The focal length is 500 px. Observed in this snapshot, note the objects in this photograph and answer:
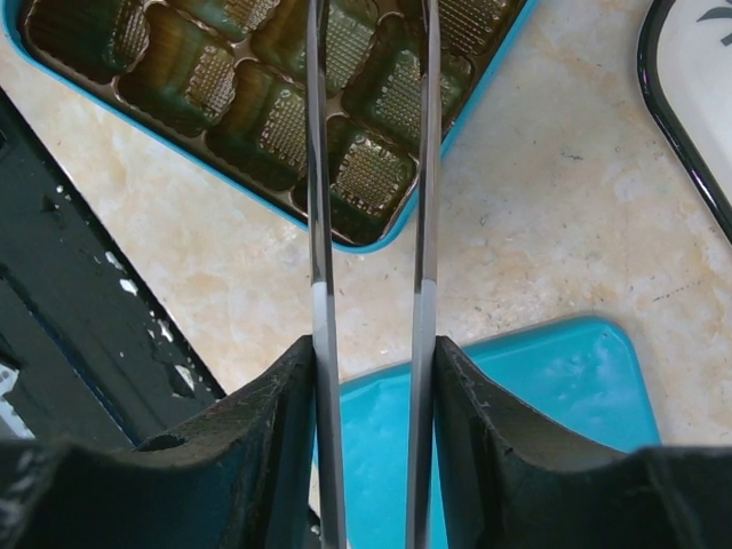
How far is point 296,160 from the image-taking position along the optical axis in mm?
241

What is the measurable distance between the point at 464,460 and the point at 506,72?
202 millimetres

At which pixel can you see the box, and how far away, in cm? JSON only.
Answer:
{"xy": [190, 80], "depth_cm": 24.2}

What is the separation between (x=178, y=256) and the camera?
0.279 m

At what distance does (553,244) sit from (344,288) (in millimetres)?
111

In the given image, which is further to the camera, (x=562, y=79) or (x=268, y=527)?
(x=562, y=79)

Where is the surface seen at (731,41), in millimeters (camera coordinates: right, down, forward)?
(164, -104, 212)

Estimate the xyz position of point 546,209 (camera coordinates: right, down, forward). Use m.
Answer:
(0.091, -0.032, 0.244)

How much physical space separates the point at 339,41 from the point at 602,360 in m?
0.205

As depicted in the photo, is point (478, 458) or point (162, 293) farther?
point (162, 293)

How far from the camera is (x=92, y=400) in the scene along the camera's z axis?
30.0 cm

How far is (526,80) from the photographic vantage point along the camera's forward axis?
0.232m

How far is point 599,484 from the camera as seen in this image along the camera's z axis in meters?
0.040

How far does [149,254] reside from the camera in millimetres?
281

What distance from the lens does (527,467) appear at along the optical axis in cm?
5.4

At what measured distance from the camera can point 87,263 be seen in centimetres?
28.6

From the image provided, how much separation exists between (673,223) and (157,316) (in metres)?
0.280

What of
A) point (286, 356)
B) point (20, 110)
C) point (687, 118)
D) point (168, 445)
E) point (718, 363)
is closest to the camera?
point (168, 445)
